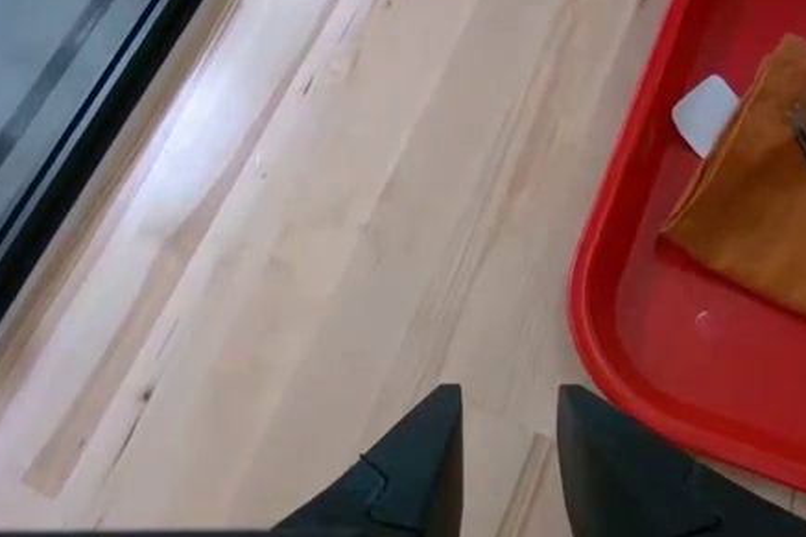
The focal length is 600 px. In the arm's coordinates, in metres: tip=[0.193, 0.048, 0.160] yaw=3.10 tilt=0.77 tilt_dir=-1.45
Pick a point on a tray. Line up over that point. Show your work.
Tray: pixel (707, 362)
Spot straight below the gripper: (549, 507)
Gap right in the image: about 0.074 m
Gap up in the image: about 0.059 m
Image right, in the arm's axes = (cos(yaw), sin(yaw)) = (cos(3.10), sin(3.10)) = (-0.999, 0.042)
Image up, in the arm's axes = (-sin(yaw), cos(yaw)) = (-0.042, -0.999)
Move = gap right * image right + gap up * image up = 0.074 * (-0.999, 0.042) + 0.059 * (-0.042, -0.999) = (-0.076, -0.056) m
Goal = tip + move = (0.193, 0.048) + (-0.076, -0.056) = (0.117, -0.008) m
Distance to move = sqrt((-0.076)^2 + (-0.056)^2) = 0.094 m
Already lined up (within 0.02 m)? 0.094 >= 0.02, so no
